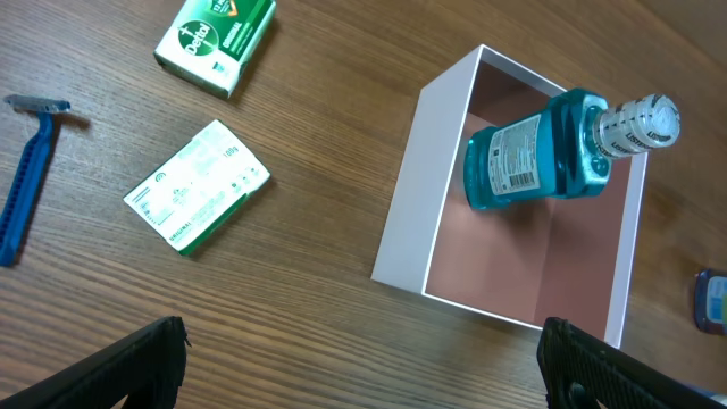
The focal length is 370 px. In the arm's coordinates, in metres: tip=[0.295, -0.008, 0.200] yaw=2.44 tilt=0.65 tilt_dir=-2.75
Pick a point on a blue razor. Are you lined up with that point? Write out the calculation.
Blue razor: at (47, 107)
Going straight down, the gripper lands at: (273, 273)
Gap right in the image ≈ -0.152 m
Gap up in the image ≈ 0.111 m
Image right, in the arm's axes = (cos(yaw), sin(yaw)) = (cos(2.44), sin(2.44)) = (-0.764, 0.645)
Image up, in the arm's axes = (-sin(yaw), cos(yaw)) = (-0.645, -0.764)
Move = gap right × image right + gap up × image up = -0.152 × (-0.764, 0.645) + 0.111 × (-0.645, -0.764) = (0.045, -0.183) m
Goal = tip + move = (0.295, -0.008) + (0.045, -0.183) = (0.340, -0.191) m
Length of the move = √(0.045² + (-0.183)²) = 0.188 m
Lined up (within 0.02 m)? 0.188 ≥ 0.02, so no
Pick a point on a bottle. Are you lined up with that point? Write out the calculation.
Bottle: at (539, 158)
Going straight down, the gripper lands at: (273, 273)
Gap right in the image ≈ 0.179 m
Gap up in the image ≈ 0.089 m
Image right, in the arm's axes = (cos(yaw), sin(yaw)) = (cos(2.44), sin(2.44)) = (-0.764, 0.645)
Image up, in the arm's axes = (-sin(yaw), cos(yaw)) = (-0.645, -0.764)
Move = gap right × image right + gap up × image up = 0.179 × (-0.764, 0.645) + 0.089 × (-0.645, -0.764) = (-0.194, 0.047) m
Goal = tip + move = (0.295, -0.008) + (-0.194, 0.047) = (0.101, 0.039) m
Length of the move = √((-0.194)² + 0.047²) = 0.200 m
Lined up (within 0.02 m)? 0.200 ≥ 0.02, so no
